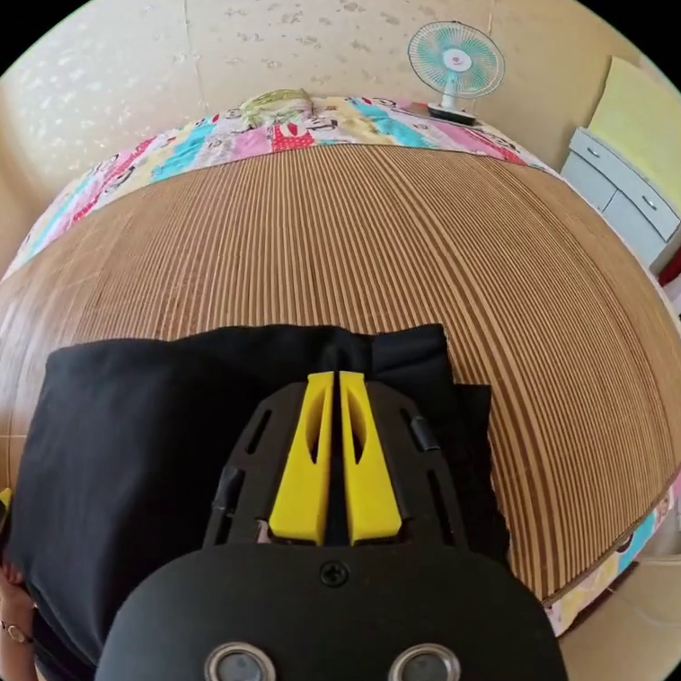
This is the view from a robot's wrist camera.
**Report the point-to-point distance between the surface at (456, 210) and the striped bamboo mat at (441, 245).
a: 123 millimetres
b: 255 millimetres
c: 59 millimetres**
a

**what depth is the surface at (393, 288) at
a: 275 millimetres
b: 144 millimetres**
a

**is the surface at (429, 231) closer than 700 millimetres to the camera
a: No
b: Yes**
b

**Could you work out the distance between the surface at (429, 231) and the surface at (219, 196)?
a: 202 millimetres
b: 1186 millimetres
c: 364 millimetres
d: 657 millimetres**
c

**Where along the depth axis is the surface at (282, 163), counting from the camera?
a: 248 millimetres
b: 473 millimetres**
b

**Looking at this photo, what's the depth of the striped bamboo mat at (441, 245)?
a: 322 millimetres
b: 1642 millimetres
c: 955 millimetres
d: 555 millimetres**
a

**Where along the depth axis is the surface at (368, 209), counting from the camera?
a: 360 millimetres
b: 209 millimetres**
a

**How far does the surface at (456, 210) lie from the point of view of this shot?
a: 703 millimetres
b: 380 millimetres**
b

